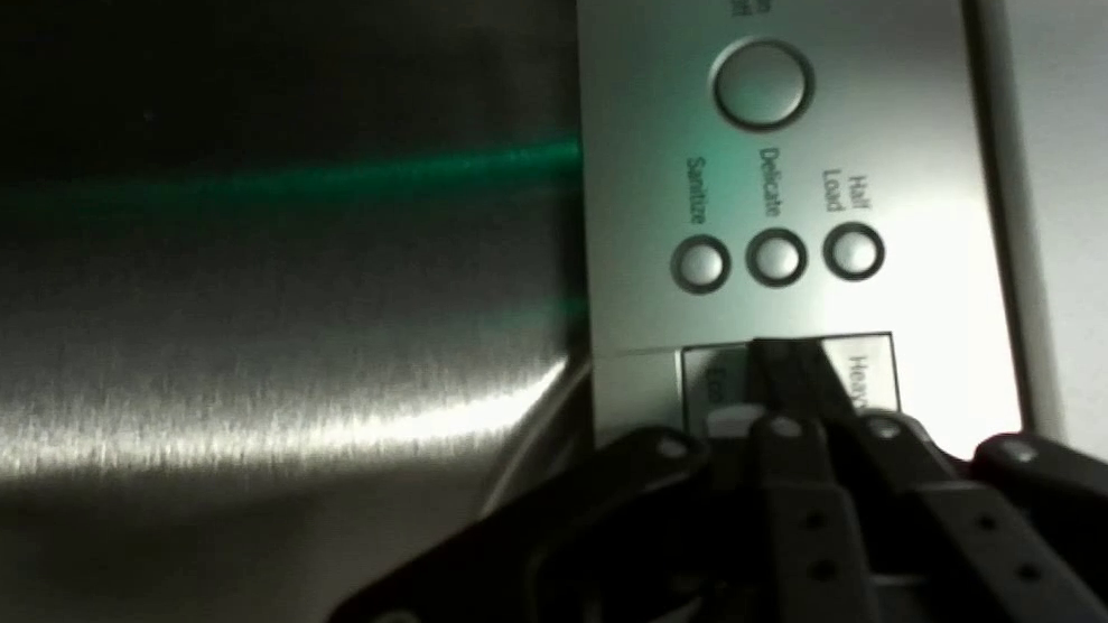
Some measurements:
Does the larger round button at (764, 84) stretch wider than 0.4 in? Write 1 for yes and 0 for no. 1
Quick one: depth of the larger round button at (764, 84)? about 7.4 in
